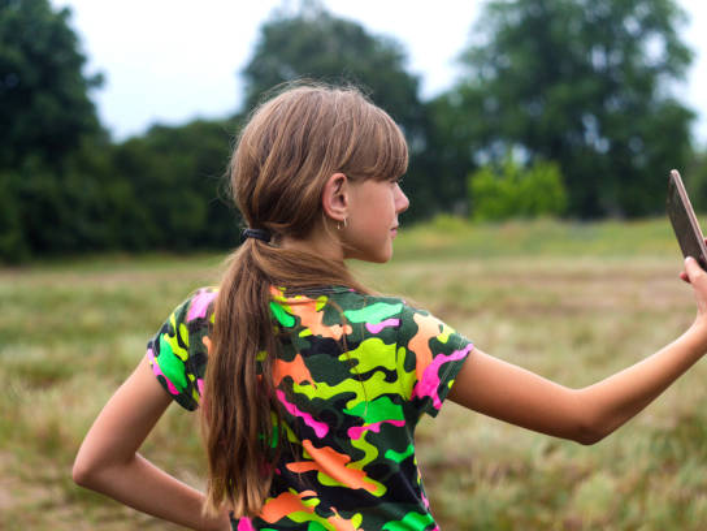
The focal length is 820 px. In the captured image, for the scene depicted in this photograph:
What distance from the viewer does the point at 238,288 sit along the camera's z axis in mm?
1484

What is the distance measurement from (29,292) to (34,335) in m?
5.68

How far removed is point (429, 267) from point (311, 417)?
681 inches

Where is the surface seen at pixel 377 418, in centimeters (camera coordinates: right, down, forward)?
(4, 26, 141)

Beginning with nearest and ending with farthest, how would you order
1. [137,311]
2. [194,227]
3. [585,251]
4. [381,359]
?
[381,359]
[137,311]
[585,251]
[194,227]

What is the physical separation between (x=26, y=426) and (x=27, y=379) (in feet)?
4.86

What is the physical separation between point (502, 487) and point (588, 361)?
3.15 m

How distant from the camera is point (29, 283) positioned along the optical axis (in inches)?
651

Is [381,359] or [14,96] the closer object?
[381,359]

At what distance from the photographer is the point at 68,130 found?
9977mm

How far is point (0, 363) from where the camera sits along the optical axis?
6269 mm

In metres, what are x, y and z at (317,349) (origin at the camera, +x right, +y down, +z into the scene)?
(-0.06, 0.14, 1.40)

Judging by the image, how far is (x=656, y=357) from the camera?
4.66 feet

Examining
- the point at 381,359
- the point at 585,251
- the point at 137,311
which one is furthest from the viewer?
the point at 585,251

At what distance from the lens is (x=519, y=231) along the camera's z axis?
95.1 feet

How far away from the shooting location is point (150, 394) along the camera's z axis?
1623 mm

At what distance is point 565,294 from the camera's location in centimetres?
1201

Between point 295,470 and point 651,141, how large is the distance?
145 feet

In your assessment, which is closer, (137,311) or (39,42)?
(39,42)

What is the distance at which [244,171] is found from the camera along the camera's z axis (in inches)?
62.1

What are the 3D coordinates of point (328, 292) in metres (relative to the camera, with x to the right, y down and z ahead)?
(-0.04, 0.05, 1.44)

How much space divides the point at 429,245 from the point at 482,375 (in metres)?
28.2

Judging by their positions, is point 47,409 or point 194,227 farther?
point 194,227
